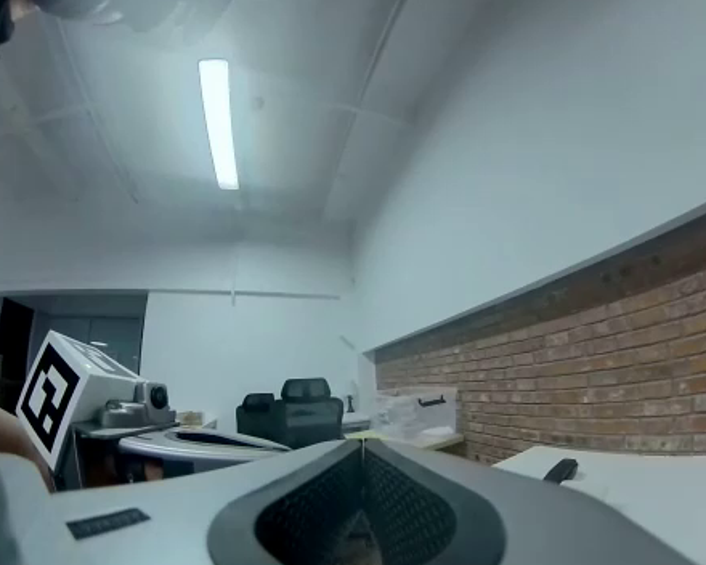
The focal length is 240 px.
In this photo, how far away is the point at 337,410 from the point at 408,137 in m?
2.216

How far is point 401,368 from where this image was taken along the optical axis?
2.022m

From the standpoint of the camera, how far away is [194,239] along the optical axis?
105.64 inches

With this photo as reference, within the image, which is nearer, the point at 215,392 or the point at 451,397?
the point at 451,397

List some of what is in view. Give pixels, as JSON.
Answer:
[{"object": "white table", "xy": [663, 503]}]

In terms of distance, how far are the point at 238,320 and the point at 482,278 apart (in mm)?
2405

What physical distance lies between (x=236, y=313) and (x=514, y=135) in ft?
9.078

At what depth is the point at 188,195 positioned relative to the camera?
2.639m

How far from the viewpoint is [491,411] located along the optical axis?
1021 millimetres

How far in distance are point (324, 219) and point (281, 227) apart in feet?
1.835

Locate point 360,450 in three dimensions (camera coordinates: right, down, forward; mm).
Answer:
(3, 72, 89)

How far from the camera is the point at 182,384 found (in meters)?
2.074

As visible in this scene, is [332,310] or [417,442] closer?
[417,442]

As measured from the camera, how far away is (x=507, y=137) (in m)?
0.949

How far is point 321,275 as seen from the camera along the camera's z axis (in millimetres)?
2994

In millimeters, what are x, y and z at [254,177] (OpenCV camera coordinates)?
(-1048, -1145, 2478)

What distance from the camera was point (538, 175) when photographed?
2.633 feet

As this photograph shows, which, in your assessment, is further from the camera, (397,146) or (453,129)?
(397,146)
